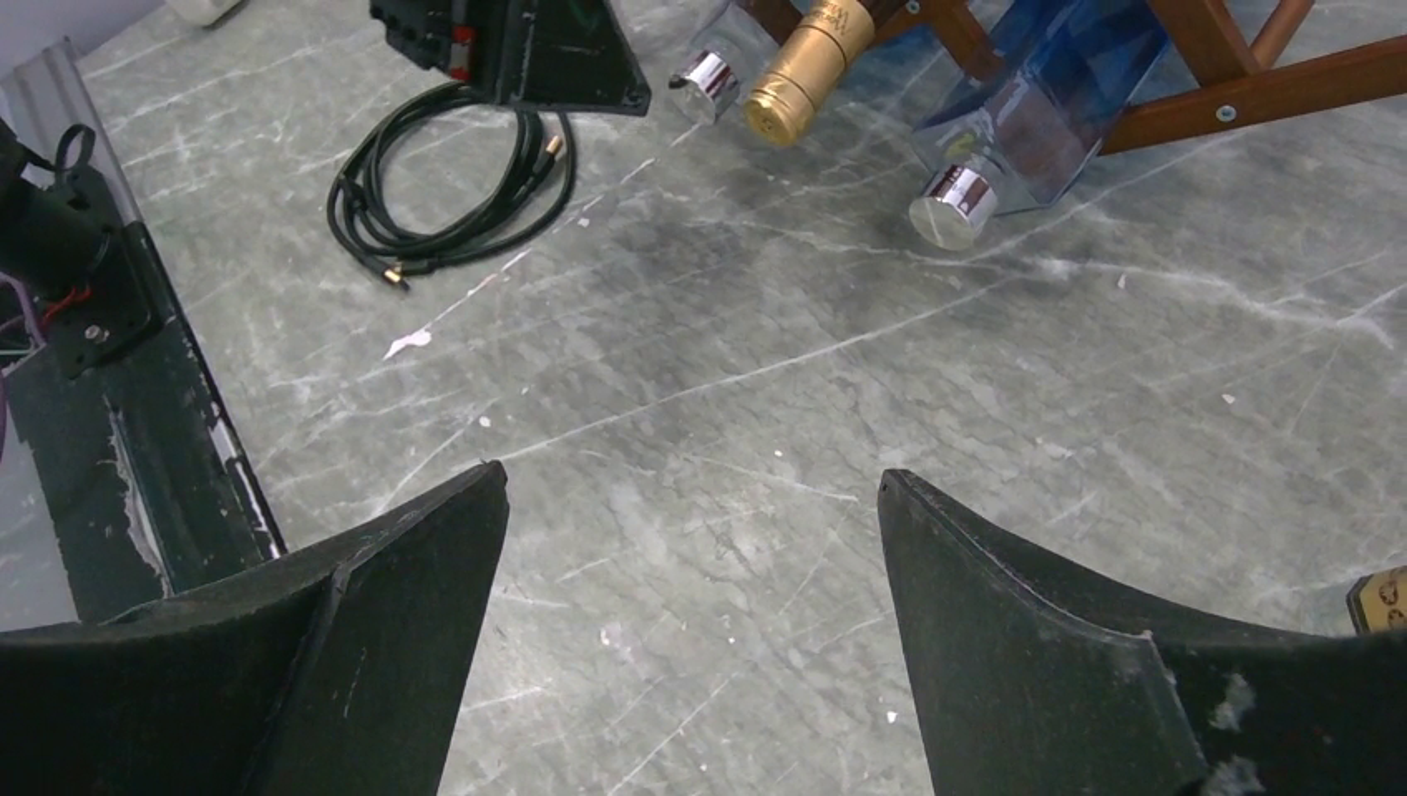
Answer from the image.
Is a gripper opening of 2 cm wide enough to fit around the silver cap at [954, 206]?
no

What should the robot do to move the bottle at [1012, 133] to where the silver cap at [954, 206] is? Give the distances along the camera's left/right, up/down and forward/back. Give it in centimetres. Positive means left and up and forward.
(2.6, -3.2, 0.0)

